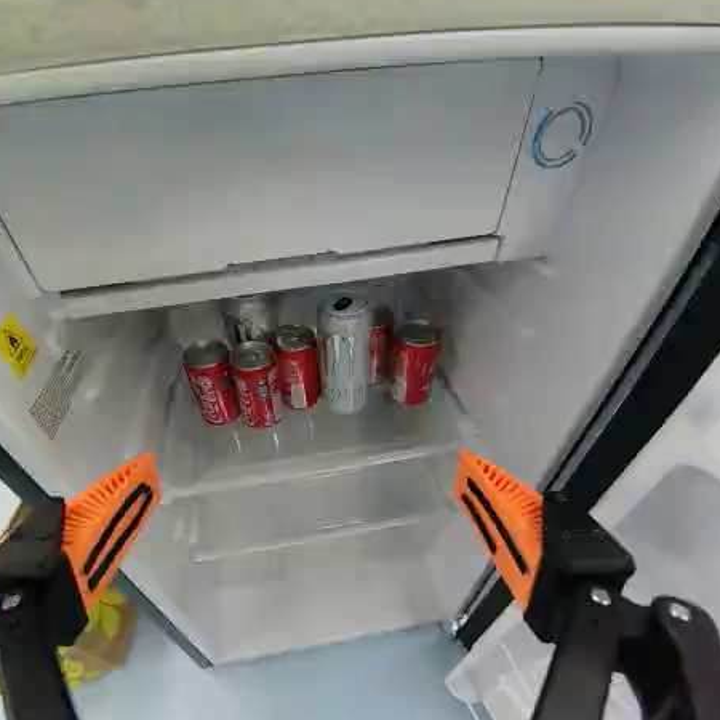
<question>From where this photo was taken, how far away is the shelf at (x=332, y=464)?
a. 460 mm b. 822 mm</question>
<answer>a</answer>
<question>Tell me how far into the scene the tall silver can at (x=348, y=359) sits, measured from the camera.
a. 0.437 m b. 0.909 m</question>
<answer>a</answer>
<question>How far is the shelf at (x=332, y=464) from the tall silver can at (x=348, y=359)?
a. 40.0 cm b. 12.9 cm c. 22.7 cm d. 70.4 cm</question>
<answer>b</answer>
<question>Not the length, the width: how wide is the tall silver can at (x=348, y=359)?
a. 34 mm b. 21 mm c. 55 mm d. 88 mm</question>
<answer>c</answer>
